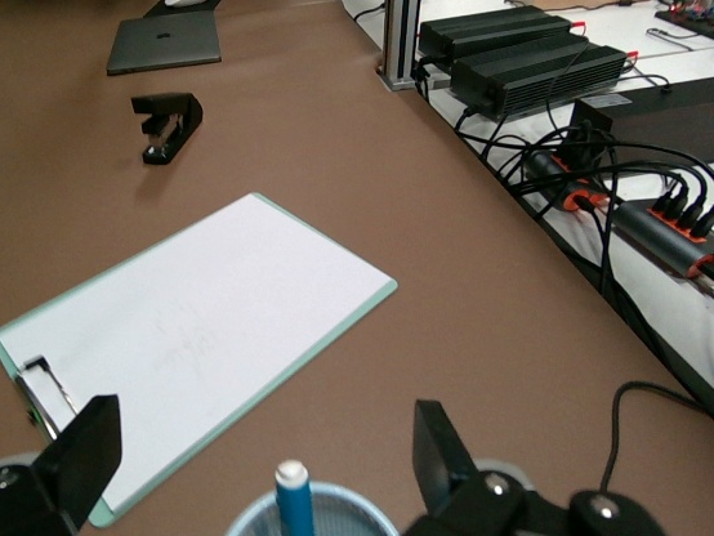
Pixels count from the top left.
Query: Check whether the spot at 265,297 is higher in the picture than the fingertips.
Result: Yes
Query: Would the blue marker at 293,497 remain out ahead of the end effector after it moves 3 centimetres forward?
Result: Yes
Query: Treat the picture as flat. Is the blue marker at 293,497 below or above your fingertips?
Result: Below
